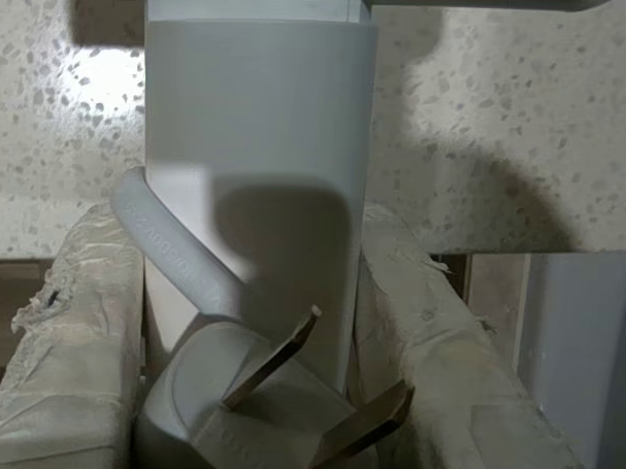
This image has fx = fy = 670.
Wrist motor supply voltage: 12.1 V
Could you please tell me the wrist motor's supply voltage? The wrist motor's supply voltage is 12.1 V.
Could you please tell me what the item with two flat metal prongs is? An electrical plug
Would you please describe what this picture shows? Two worn, tape-wrapped gripper fingers are on either side of a smooth pale grey object and an electrical plug, with a speckled surface behind them.
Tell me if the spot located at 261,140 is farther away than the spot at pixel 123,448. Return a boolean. true
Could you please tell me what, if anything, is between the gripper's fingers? A pale grey object with a plug
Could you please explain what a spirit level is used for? A spirit level is used to check whether a surface is perfectly horizontal or vertical.
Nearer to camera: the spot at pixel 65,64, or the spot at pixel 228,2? the spot at pixel 228,2
